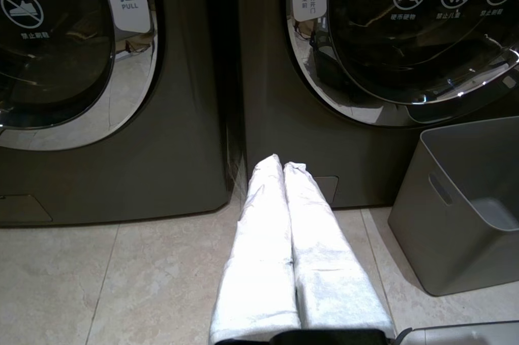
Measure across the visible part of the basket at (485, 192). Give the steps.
Physical size ≈ 37.1 cm
Endpoints: (476, 121), (497, 284)
Apparent size = √((497 − 476)² + (284 − 121)²) = 164 px
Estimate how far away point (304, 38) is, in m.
0.550
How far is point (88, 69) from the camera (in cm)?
57.4
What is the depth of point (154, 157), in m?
0.755
